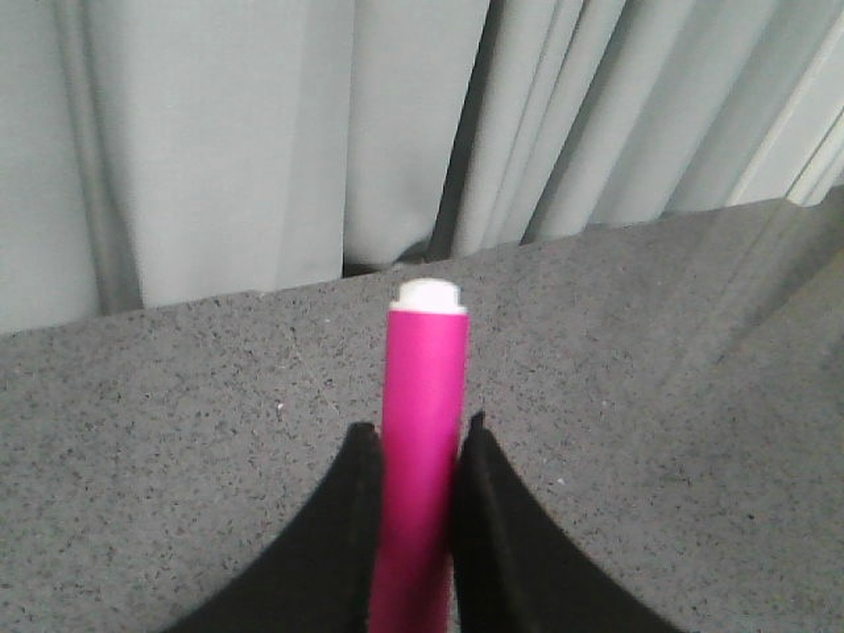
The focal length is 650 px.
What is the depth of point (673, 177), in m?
0.596
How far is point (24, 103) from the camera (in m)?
0.274
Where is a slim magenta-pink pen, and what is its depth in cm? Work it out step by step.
Pixel: (429, 319)
Edge pixels: (384, 454), (454, 459)
Size in the image = √((454 - 384)² + (459 - 454)²) = 70 px
True size ≈ 1.1 cm
Depth = focal length · true size / size in the image = 650 · 1.1 / 70 = 10.2 cm
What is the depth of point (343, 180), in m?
0.386
